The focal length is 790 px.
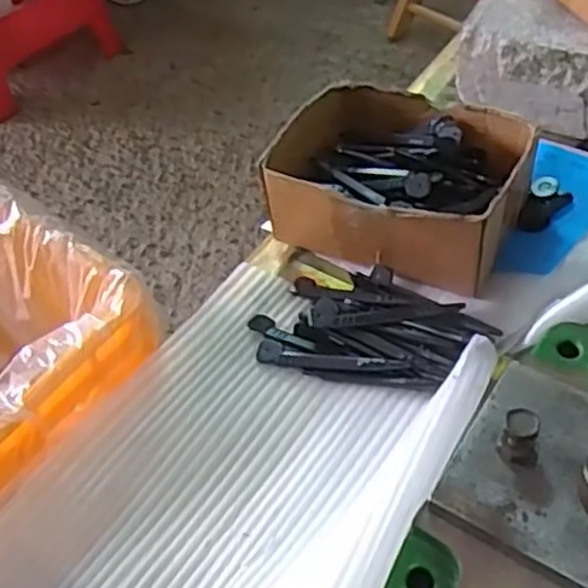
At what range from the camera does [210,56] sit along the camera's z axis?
172.7cm

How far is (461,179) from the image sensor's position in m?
0.545

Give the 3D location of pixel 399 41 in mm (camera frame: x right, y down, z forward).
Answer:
(227, -545, 1677)

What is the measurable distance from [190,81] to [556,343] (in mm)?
1328

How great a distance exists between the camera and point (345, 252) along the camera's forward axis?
547 millimetres

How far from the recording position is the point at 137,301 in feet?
1.666

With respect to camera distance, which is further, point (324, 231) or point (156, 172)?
point (156, 172)

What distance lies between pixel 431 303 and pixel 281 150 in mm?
150

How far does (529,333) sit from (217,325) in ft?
0.653

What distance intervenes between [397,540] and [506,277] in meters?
0.221

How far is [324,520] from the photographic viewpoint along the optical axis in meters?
0.424

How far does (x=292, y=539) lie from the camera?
1.381 ft

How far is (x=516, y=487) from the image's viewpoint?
0.384 metres

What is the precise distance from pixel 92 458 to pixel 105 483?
0.017 m

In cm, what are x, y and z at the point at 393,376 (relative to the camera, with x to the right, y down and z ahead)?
(6.1, 5.0, 47.9)

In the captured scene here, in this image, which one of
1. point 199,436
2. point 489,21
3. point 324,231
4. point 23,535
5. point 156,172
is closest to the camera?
point 23,535

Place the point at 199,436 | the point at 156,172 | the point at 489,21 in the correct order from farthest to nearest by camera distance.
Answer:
the point at 156,172, the point at 489,21, the point at 199,436

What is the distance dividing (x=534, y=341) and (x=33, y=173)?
3.977 feet

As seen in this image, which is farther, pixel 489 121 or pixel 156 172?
pixel 156 172

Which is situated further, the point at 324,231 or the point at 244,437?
the point at 324,231

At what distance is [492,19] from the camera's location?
0.614m

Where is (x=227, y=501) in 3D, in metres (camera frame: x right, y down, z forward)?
(-0.037, 0.116, 0.443)

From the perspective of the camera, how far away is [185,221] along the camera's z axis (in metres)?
1.376
